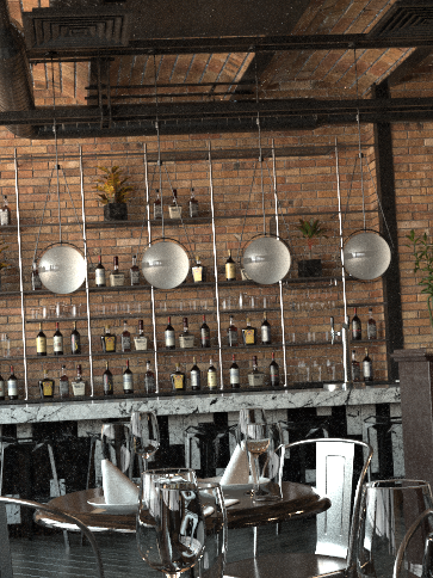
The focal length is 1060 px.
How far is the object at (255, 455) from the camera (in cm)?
304.8
